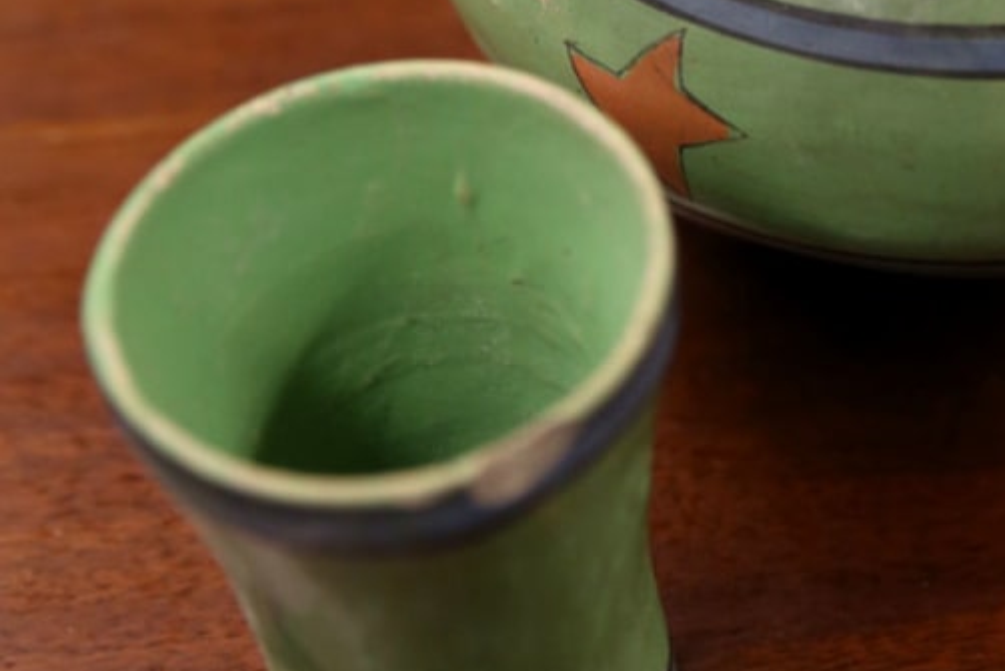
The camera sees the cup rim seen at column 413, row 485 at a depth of 55.1 cm.
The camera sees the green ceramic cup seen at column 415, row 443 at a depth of 64.3 cm.
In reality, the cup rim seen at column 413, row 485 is 7.2 cm wide.
